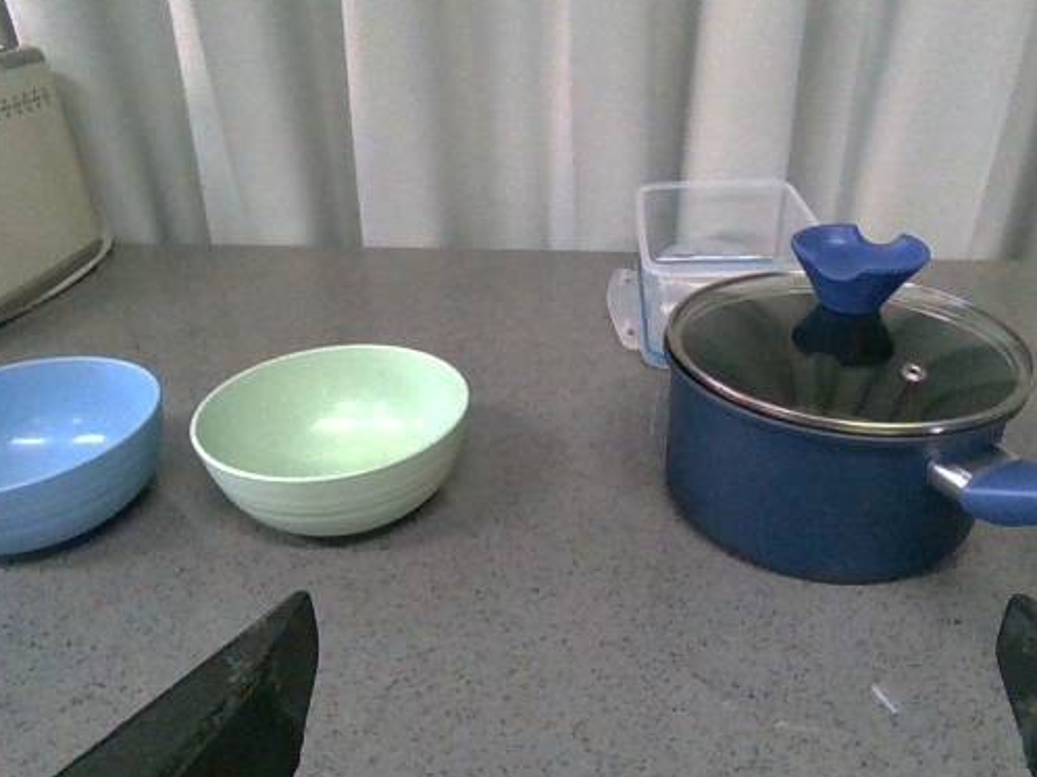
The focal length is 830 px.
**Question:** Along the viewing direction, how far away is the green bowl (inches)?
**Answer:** That's 18.4 inches.

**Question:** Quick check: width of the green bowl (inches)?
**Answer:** Probably around 4.9 inches.

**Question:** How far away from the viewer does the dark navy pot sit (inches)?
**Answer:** It's about 12.9 inches away.

